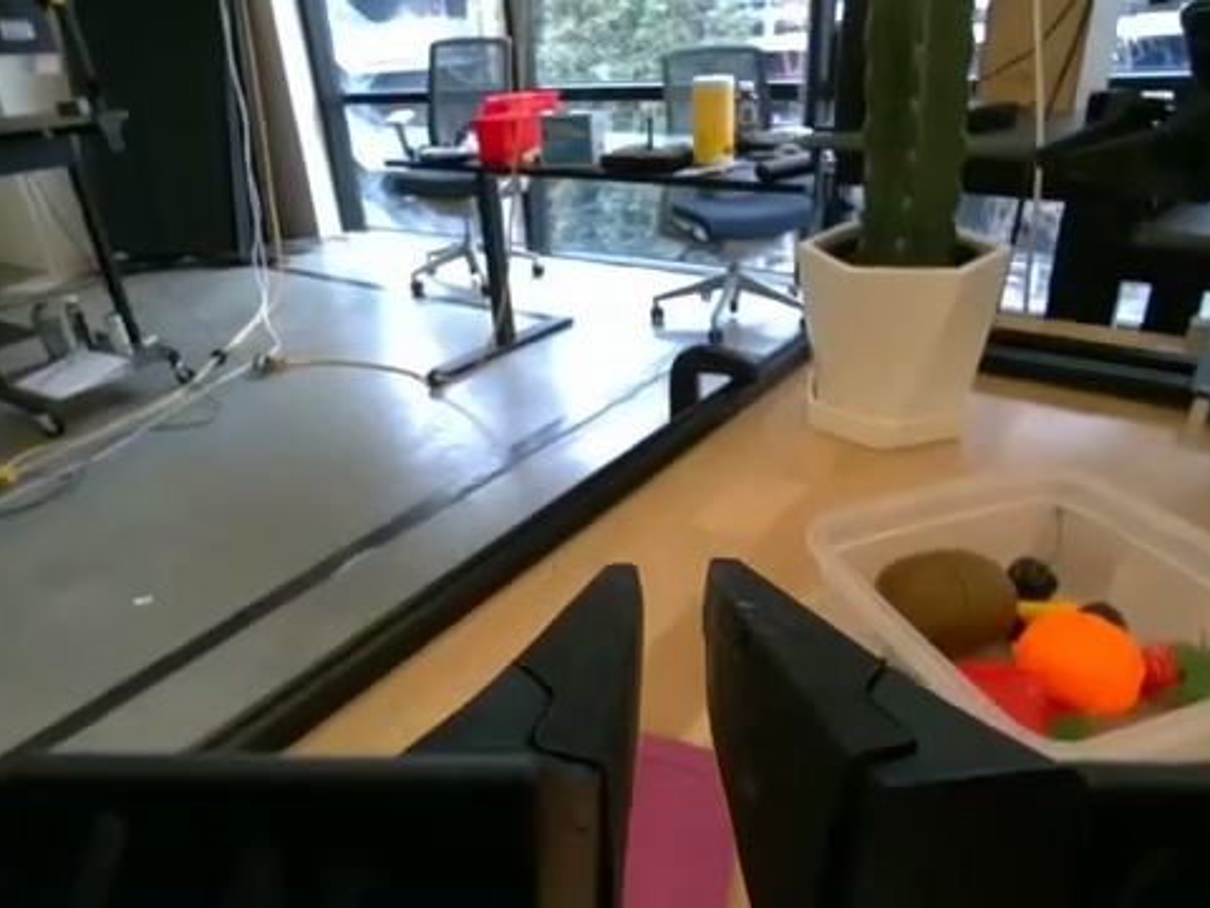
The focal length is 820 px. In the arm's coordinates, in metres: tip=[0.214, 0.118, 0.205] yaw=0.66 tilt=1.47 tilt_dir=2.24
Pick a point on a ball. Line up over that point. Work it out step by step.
Ball: at (1080, 659)
Spot straight below the gripper: below the image
Error right in the image ≈ 0.182 m
Error up in the image ≈ 0.177 m
Image right, in the arm's axes = (cos(yaw), sin(yaw)) = (cos(0.66), sin(0.66)) = (0.790, 0.613)
Image up, in the arm's axes = (-sin(yaw), cos(yaw)) = (-0.613, 0.790)
Move = error right * image right + error up * image up = 0.182 * (0.790, 0.613) + 0.177 * (-0.613, 0.790) = (0.035, 0.251) m
New position = tip + move = (0.214, 0.118) + (0.035, 0.251) = (0.249, 0.369) m
Length of the move = sqrt(0.035^2 + 0.251^2) = 0.253 m
Already lined up (within 0.02 m)? 0.253 >= 0.02, so no
